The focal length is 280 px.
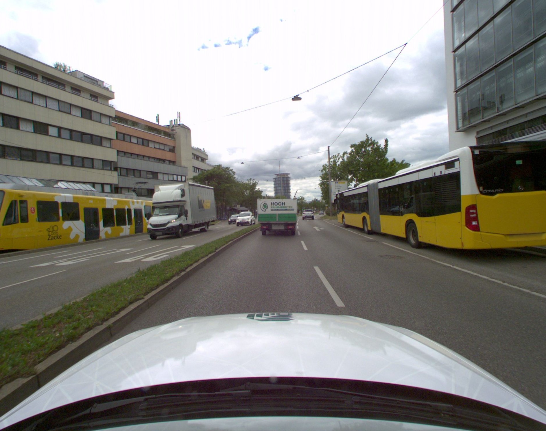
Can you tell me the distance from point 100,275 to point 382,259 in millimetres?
7740

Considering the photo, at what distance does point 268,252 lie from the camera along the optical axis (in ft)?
32.4

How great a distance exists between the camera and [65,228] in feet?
55.2

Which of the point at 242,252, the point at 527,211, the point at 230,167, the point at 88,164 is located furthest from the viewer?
the point at 230,167

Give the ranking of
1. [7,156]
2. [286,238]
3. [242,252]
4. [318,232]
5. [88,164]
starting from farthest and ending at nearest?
1. [88,164]
2. [7,156]
3. [318,232]
4. [286,238]
5. [242,252]

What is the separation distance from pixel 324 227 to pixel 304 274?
17.0m

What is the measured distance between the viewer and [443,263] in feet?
25.6

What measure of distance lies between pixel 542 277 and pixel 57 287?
10.2 meters

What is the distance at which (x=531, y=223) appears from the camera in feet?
23.5

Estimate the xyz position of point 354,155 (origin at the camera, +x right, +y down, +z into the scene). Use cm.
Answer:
(715, -525, 2483)

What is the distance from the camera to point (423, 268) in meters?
7.02

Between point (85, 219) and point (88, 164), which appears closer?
point (85, 219)

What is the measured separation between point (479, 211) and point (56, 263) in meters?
13.1

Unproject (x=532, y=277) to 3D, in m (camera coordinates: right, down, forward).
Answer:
(5.34, 1.26, 5.96)

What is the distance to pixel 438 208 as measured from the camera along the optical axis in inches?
338

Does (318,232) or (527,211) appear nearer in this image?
(527,211)

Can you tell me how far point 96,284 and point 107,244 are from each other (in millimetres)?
12104

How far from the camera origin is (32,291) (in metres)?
5.82

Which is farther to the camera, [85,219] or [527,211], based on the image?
[85,219]

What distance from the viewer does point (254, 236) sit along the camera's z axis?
16.0m

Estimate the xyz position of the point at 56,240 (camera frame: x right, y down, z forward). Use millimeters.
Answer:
(-12690, 1458, 16163)

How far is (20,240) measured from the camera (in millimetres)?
13929

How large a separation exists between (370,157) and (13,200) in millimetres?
23620
